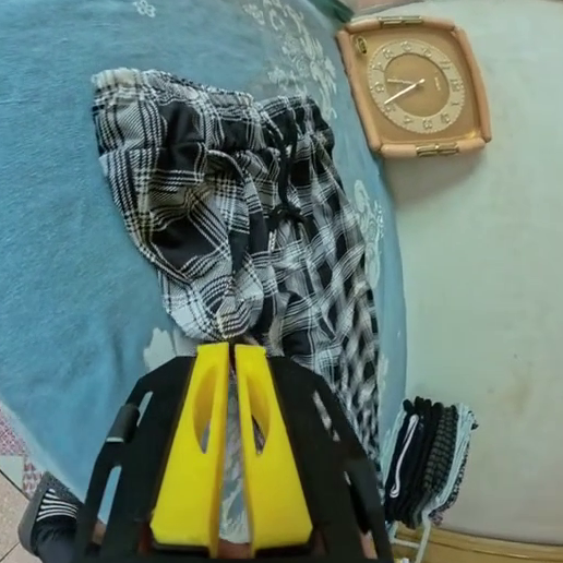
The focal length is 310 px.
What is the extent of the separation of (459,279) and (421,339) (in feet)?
1.17

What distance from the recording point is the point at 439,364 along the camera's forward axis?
1.42m

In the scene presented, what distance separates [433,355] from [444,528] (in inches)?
72.31

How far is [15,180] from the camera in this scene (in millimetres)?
159

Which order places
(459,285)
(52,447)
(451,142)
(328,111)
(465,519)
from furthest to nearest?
(465,519) → (459,285) → (451,142) → (328,111) → (52,447)

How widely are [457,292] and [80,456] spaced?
4.699 ft

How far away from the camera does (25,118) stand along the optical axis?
6.35 inches

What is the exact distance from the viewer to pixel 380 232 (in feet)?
3.33

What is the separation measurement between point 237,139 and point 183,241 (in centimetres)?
13.6

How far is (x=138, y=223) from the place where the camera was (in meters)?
0.24

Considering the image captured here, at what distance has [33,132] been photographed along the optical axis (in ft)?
0.55

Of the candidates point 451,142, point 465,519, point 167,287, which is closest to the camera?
point 167,287

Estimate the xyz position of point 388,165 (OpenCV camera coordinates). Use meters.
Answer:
(0.432, -0.474, 1.193)

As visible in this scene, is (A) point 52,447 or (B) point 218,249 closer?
(A) point 52,447

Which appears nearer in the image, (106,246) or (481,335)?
(106,246)

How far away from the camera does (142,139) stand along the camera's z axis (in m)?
0.23

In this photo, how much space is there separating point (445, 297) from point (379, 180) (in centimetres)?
60.0

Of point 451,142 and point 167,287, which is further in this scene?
point 451,142

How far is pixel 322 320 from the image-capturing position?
48.2cm

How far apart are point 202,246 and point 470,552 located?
293.9 cm

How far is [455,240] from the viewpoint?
119.3cm

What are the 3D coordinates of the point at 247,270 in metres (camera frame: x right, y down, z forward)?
(-0.038, -0.013, 0.347)

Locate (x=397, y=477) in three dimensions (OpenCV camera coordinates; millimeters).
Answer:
(532, 789, 1091)
